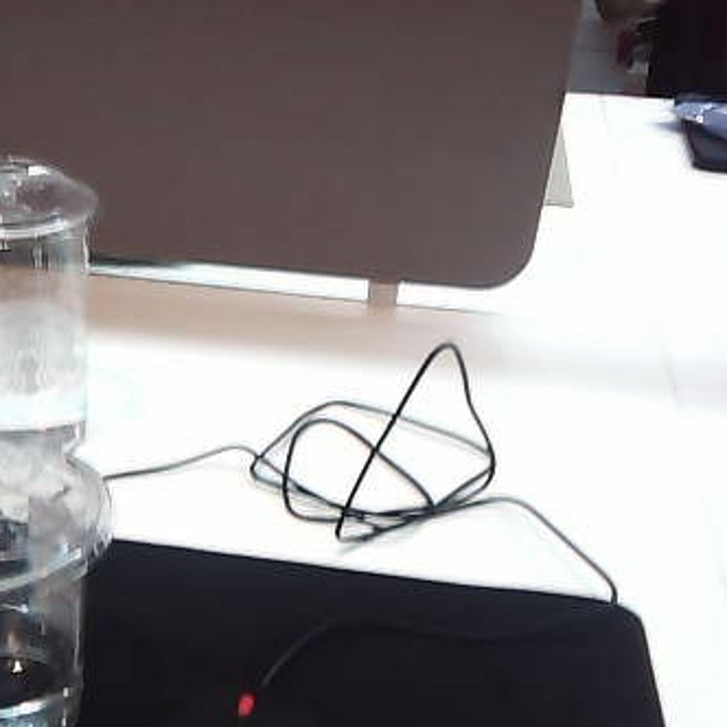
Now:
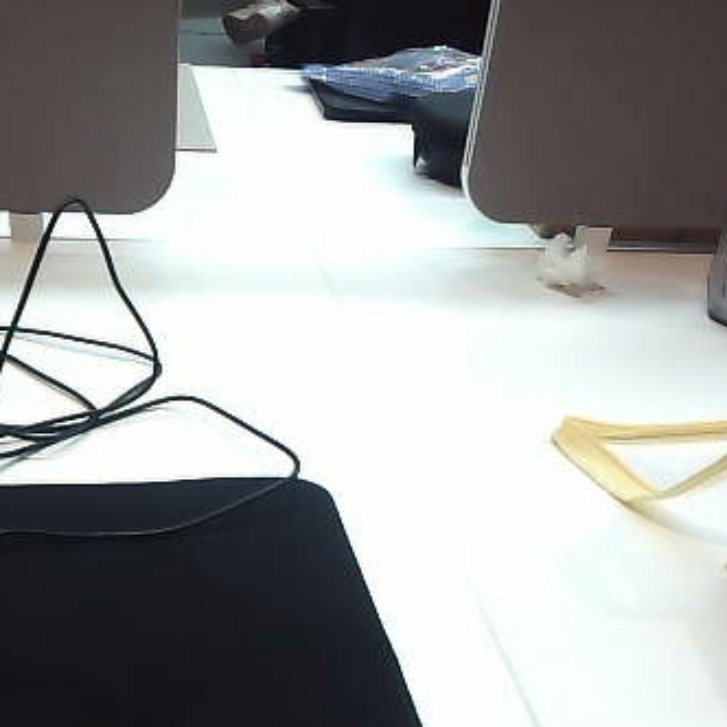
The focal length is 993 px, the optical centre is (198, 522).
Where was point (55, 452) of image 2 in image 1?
[394, 538]
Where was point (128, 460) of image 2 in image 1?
[456, 553]
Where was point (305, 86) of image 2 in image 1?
[676, 124]
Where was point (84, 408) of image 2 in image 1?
[423, 500]
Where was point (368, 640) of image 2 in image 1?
out of view
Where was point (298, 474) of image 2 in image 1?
[615, 599]
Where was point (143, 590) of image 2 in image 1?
[462, 691]
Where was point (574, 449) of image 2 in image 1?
out of view
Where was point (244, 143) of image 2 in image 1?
[605, 197]
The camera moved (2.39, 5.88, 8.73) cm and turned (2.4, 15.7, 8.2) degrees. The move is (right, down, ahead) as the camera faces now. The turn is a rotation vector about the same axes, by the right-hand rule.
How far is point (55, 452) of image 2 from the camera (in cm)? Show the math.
In image 1: (394, 538)
Lens distortion: small
Without the rotation = (394, 538) rotated by (-2.4, -15.7, -8.2) degrees = (123, 571)
Shift in y = 571 − 452 = 119 px
Pixels from centre = 571 − 522 = 49 px
Depth = (focal length × move down − pixels from centre × move ahead) ÷ shift = (993 × 5.88 − 49 × 8.73) ÷ 119 = (5838.84 − 427.77) ÷ 119 = 5411.07 ÷ 119 = 45.5 cm
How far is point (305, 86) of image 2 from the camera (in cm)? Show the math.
In image 1: (676, 124)
Lens distortion: small
Without the rotation = (676, 124) rotated by (-2.4, -15.7, -8.2) degrees = (318, 161)
Shift in y = 161 − 86 = 75 px
Pixels from centre = 161 − 522 = -361 px
Depth = (focal length × move down − pixels from centre × move ahead) ÷ shift = (993 × 5.88 − (-361) × 8.73) ÷ 75 = (5838.84 − (-3151.53)) ÷ 75 = 8990.37 ÷ 75 = 119.9 cm
